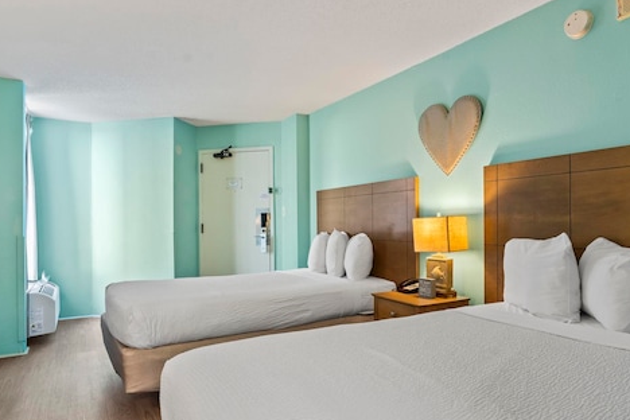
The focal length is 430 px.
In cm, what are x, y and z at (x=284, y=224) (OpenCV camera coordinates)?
(-36, 18, 535)

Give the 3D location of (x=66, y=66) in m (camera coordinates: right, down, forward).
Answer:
(-1.97, -1.14, 3.64)

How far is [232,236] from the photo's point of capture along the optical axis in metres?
5.65

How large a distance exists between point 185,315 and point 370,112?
2.47 metres

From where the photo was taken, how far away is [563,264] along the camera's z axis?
1.91m

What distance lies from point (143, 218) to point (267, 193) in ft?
5.03

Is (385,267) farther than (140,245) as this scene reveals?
No

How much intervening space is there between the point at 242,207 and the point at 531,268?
4131 mm

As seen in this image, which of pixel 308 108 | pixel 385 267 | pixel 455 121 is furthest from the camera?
pixel 308 108

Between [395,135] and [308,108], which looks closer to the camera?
[395,135]

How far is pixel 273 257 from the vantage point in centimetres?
551

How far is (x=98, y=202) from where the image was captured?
5.50 meters

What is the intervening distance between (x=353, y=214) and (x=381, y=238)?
1.69ft

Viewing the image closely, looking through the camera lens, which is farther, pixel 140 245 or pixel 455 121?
pixel 140 245

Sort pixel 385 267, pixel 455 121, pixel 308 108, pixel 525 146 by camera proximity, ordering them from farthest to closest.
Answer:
pixel 308 108
pixel 385 267
pixel 455 121
pixel 525 146

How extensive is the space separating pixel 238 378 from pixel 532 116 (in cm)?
231

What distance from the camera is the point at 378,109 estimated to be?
3948mm

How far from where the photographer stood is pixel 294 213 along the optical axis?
16.8 feet

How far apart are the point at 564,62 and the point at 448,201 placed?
3.82 ft

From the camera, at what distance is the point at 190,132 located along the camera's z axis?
5730 millimetres

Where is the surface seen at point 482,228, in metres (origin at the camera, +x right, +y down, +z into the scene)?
(1.16, 0.13, 2.87)

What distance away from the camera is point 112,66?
363 centimetres

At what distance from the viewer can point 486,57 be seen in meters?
2.89
